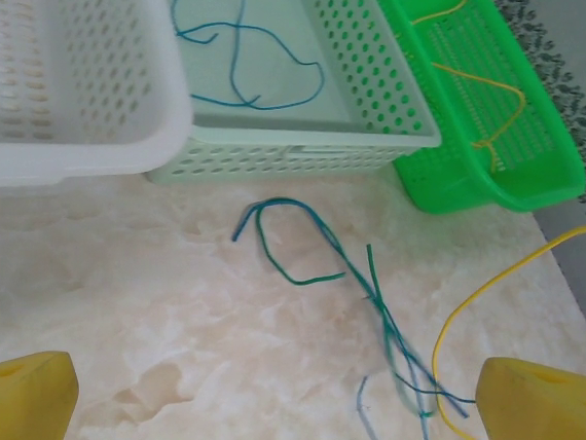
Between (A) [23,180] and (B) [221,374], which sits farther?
(B) [221,374]

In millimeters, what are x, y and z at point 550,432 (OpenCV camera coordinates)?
(46, 38, 73)

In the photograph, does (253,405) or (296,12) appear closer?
(253,405)

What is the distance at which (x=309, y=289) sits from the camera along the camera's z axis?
32.4 cm

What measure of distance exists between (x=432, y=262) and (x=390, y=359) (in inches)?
5.07

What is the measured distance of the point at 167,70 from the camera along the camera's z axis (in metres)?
0.193

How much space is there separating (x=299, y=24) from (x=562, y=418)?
0.466 meters

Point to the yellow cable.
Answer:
(481, 290)

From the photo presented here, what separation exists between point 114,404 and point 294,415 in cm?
11.9

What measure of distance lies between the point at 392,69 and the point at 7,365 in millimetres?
392

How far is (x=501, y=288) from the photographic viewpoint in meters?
0.481

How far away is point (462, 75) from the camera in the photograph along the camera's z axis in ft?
1.886

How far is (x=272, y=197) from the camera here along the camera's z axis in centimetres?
34.0

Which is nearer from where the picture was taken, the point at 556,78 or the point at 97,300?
the point at 97,300

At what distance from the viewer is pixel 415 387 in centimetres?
34.4

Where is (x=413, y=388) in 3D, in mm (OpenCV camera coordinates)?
(102, 142, 342)

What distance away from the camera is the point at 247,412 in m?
0.256

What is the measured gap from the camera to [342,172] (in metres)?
0.389

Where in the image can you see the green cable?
(299,282)
